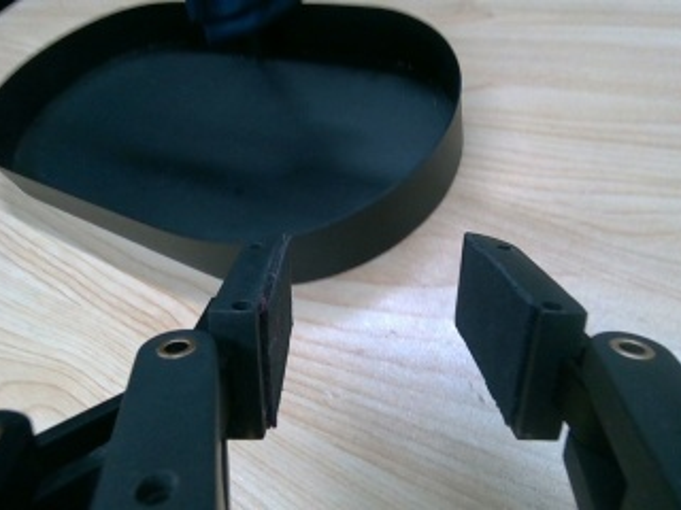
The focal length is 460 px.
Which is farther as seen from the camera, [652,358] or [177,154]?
[177,154]

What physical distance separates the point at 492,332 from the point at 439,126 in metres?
0.145

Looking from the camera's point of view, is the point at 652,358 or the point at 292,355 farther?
the point at 292,355

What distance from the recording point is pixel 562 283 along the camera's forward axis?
157 millimetres

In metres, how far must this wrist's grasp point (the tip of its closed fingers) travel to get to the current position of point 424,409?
0.055

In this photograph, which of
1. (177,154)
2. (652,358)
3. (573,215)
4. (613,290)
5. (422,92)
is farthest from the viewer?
(177,154)

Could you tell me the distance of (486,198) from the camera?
0.185 metres

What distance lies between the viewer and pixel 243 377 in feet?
0.248

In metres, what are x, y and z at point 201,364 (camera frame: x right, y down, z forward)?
(-0.020, 0.016, 0.066)

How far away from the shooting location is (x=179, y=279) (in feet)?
0.653

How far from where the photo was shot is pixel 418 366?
0.152 meters

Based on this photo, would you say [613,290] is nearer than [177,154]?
Yes

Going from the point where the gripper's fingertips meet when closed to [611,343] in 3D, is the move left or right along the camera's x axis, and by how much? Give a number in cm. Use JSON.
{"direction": "right", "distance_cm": 3.3}

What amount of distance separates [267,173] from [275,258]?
0.449 ft

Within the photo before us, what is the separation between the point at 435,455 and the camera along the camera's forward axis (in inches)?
5.32

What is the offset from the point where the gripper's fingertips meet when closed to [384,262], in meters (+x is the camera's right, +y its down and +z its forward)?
(0.009, -0.004, 0.067)

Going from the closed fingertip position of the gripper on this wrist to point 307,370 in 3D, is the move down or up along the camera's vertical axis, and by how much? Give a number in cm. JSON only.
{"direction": "down", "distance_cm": 3.4}

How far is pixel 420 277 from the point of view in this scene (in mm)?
172

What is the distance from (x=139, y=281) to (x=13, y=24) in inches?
16.20

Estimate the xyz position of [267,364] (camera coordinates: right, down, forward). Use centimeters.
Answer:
(-1.2, 1.8, 7.7)

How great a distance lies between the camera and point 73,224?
24.0cm

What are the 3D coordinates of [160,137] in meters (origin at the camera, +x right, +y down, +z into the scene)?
(-0.103, -0.068, 0.264)

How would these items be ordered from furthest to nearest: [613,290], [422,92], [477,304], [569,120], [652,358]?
[422,92] > [569,120] > [613,290] > [477,304] > [652,358]

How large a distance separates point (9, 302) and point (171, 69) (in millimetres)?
180

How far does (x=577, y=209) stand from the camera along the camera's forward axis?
0.567 ft

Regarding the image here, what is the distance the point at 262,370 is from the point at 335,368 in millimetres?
85

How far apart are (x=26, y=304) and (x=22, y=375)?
0.126ft
